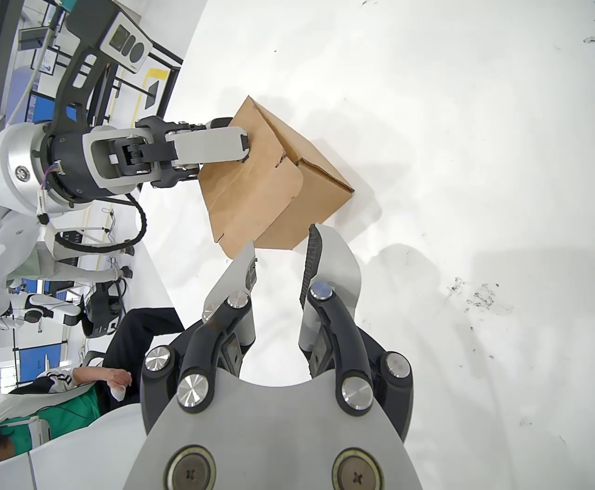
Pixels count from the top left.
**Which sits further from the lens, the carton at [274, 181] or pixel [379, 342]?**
pixel [379, 342]

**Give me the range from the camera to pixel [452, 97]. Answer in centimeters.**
14.4 centimetres

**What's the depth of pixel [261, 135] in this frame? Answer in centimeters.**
14.8 centimetres

